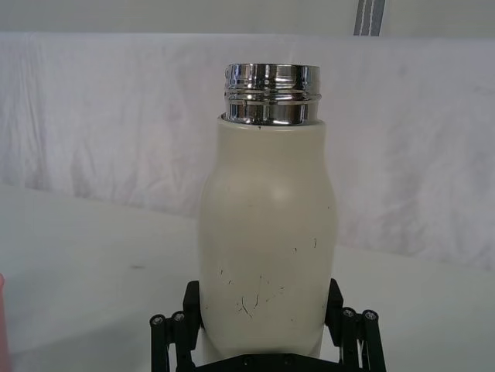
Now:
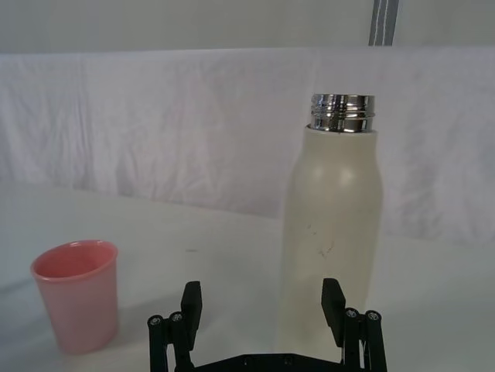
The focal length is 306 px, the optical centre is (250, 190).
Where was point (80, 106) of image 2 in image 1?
[30, 94]
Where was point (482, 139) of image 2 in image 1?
[473, 145]
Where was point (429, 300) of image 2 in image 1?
[408, 337]
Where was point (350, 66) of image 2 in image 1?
[329, 57]
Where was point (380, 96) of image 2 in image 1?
[359, 92]
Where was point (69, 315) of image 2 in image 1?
out of view
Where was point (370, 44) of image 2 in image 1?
[355, 34]
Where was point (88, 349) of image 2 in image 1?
out of view
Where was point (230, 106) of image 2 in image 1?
[196, 99]
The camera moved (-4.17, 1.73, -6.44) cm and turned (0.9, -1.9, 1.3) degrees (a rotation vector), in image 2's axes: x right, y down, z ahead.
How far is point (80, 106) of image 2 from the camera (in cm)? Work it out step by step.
Same point in image 1: (30, 94)
Lens distortion: small
With the camera's turn undone = (30, 94) rotated by (-0.9, 1.9, -1.3) degrees = (44, 106)
Disparity in x = 44 - 80 = -36 px
Pixels from centre = 44 - 250 = -206 px
Depth = (focal length * move right - pixels from centre * move ahead) / disparity = (306 * (-4.17) - (-206) * (-6.44)) / (-36) = (-1276.02 - 1326.64) / (-36) = -2602.66 / (-36) = 72.3 cm
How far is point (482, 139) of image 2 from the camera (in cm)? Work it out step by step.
Same point in image 1: (473, 145)
Lens distortion: small
With the camera's turn undone = (473, 145) rotated by (-0.9, 1.9, -1.3) degrees = (487, 144)
Disparity in x = 487 - 482 = 5 px, too small to triangulate
Estimated depth: about 49.3 cm
